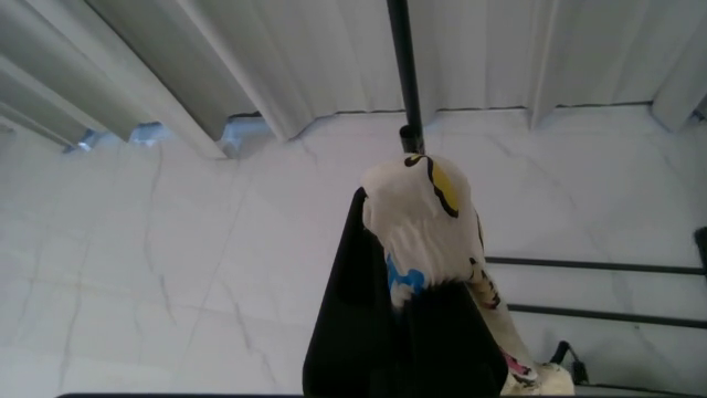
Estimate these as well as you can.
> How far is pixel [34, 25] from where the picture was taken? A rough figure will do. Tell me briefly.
Approximately 4 feet.
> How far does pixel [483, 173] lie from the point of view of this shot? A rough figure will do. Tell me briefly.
Somewhere near 4 feet.
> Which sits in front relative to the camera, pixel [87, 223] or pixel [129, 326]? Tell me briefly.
Pixel [129, 326], I think.
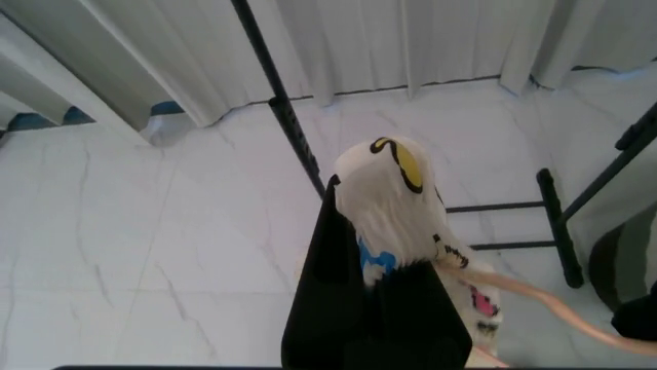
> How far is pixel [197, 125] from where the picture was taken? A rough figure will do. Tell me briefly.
Approximately 5 feet.
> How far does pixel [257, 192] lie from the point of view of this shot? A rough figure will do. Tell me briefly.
Somewhere near 5 feet.
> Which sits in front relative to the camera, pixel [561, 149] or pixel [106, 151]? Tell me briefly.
Pixel [561, 149], I think.
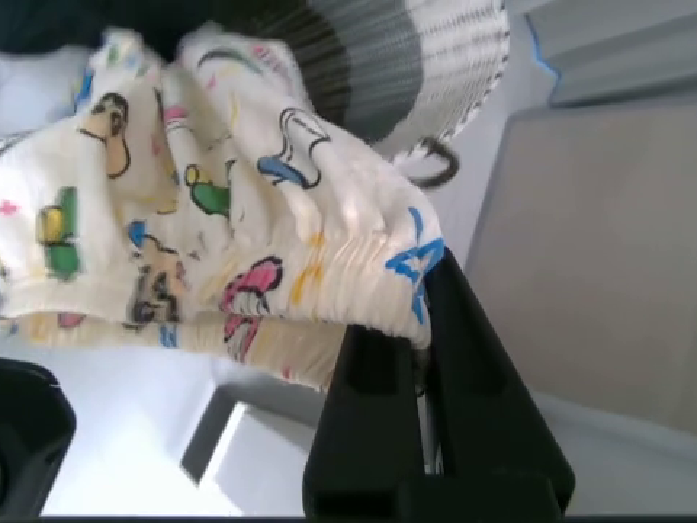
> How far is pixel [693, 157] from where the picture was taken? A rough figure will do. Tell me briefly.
Approximately 3 feet.
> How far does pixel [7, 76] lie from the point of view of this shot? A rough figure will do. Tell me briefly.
Somewhere near 2 feet.
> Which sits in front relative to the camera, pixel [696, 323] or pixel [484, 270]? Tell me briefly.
Pixel [696, 323], I think.
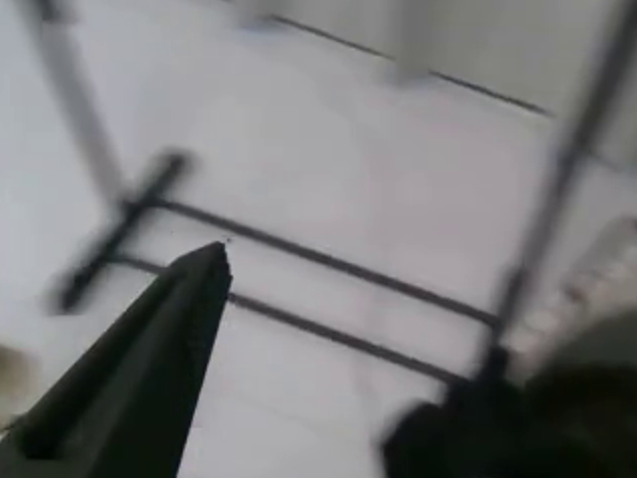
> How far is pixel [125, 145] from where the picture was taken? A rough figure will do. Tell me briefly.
Approximately 5 feet.
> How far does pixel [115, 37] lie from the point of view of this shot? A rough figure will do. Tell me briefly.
Somewhere near 5 feet.
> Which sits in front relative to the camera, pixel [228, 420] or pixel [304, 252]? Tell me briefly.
Pixel [228, 420], I think.
